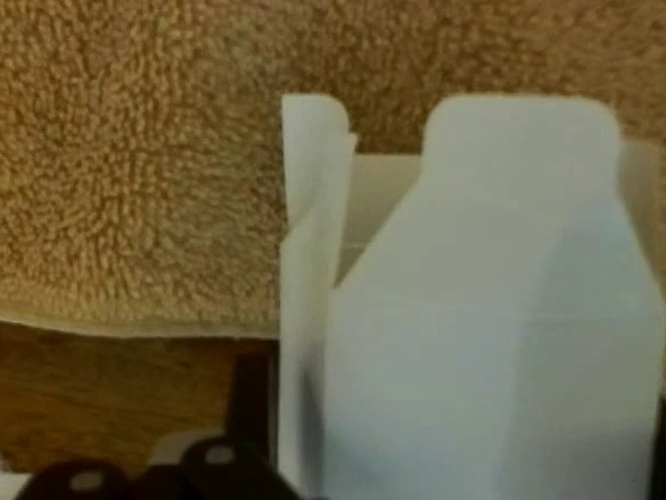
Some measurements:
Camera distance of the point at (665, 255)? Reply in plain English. 17.8 centimetres from the camera.
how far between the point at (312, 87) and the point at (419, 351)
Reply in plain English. roughly 6.5 centimetres
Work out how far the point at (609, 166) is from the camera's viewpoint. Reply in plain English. Roughly 13.0 centimetres from the viewpoint.
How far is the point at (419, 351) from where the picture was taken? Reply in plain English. I'd say 13.2 centimetres.
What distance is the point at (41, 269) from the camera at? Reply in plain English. I'd say 17.5 centimetres.
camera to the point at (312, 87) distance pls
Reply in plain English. Close to 17.0 centimetres.
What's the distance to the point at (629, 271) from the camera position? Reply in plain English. Approximately 13.1 centimetres.
